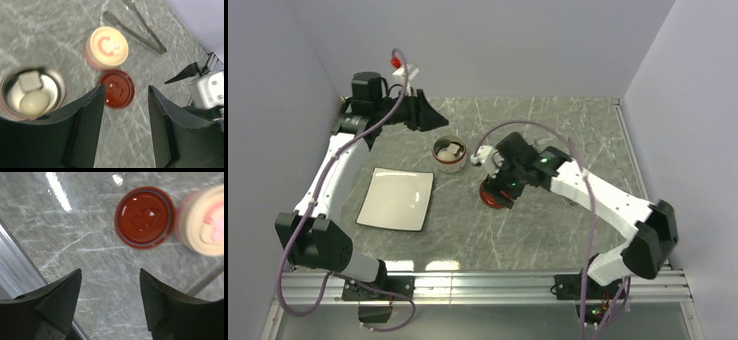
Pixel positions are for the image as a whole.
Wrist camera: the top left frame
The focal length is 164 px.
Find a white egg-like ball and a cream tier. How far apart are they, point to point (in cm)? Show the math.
White egg-like ball: at (34, 103), depth ≈ 32.3 cm
Cream tier: at (94, 57), depth ≈ 42.0 cm
Gap in the image plane ≈ 13.9 cm
Depth gap = 42.0 - 32.3 = 9.7 cm
Total distance = √(gap in the image plane² + depth gap²) = √(13.9² + 9.7²) = 16.9 cm
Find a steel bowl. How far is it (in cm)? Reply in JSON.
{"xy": [8, 88], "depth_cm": 32.9}
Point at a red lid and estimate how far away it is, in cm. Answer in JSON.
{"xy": [121, 93], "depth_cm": 48.6}
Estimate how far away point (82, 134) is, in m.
0.086
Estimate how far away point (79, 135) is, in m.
0.082
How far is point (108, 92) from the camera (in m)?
0.464
